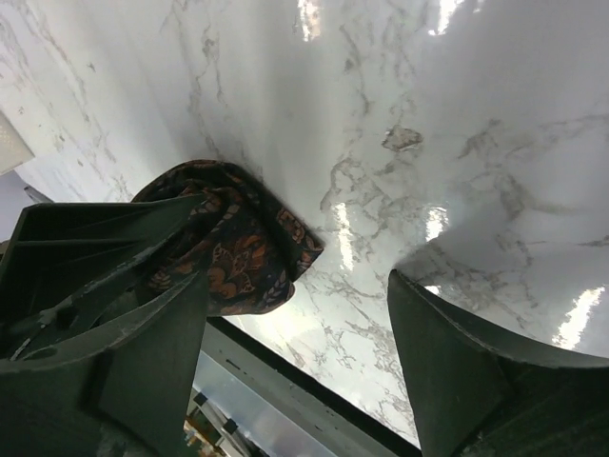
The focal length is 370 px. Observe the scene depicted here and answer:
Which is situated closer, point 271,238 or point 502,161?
point 502,161

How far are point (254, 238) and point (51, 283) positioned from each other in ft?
0.283

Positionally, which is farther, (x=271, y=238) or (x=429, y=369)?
(x=271, y=238)

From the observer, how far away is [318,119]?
12.3cm

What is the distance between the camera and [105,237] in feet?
0.545

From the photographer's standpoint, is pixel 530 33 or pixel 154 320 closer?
pixel 530 33

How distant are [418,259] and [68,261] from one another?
0.145 meters

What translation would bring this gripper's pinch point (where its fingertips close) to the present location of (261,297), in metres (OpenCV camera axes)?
(-0.019, 0.013, 0.035)

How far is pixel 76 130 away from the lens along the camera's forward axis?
29.5 centimetres

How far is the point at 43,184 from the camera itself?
0.552 meters

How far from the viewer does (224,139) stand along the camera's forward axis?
0.167 metres

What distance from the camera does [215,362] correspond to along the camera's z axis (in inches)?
19.90

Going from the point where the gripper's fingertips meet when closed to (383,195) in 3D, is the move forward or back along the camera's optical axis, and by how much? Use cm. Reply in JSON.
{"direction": "back", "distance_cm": 2.3}

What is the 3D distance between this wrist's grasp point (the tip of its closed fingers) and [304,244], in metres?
0.024

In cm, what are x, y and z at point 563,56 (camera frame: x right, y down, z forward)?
(5.1, -3.4, 7.2)

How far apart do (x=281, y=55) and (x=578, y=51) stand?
78 millimetres

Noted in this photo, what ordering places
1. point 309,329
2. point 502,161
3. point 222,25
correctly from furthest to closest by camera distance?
point 309,329 > point 222,25 > point 502,161

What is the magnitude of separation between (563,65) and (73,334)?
0.168 meters

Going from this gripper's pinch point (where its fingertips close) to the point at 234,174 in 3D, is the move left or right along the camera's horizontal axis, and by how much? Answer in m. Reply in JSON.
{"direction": "left", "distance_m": 0.030}

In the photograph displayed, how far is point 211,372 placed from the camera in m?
0.588

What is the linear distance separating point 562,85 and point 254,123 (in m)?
0.102

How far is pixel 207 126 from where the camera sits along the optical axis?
16.9cm

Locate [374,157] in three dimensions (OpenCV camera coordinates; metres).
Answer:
(0.023, -0.023, 0.119)

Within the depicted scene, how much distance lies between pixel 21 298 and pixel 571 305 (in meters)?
0.190

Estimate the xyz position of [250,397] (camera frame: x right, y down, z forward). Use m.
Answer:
(-0.071, 0.230, 0.507)

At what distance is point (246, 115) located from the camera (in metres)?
0.146

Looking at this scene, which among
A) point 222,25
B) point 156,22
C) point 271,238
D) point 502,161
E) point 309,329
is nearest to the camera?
point 502,161
